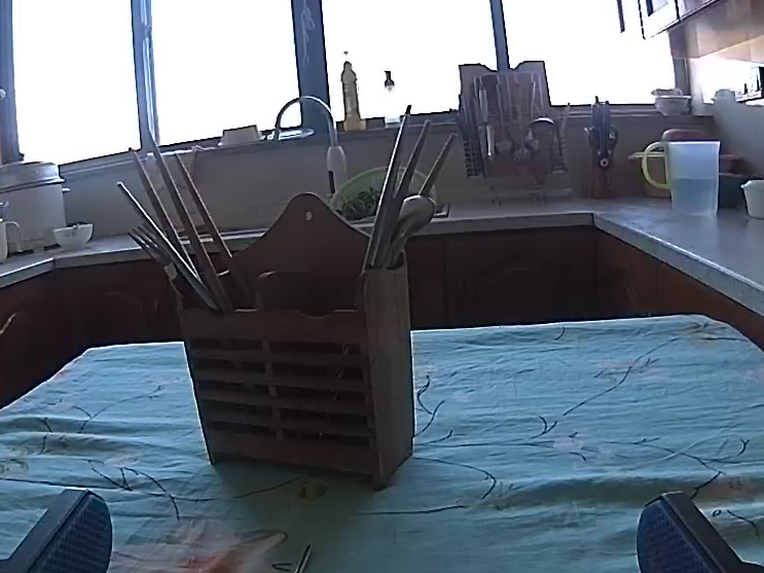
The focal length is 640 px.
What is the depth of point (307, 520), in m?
0.36
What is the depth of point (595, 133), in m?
1.66
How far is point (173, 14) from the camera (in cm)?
209.0
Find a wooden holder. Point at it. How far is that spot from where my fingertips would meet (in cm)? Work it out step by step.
Where the fingertips would meet: at (373, 484), depth ≈ 12.9 cm
Wooden holder: at (291, 386), depth ≈ 39.8 cm
Forward = object depth - fingertip depth = 39.8 - 12.9 = 26.9 cm
Right of the fingertips ≈ -5.0 cm
Down from the fingertips ≈ 1.2 cm
Straight-line distance = sqrt(forward^2 + right^2 + down^2) = sqrt(26.9^2 + (-5.0)^2 + 1.2^2) = 27.4 cm
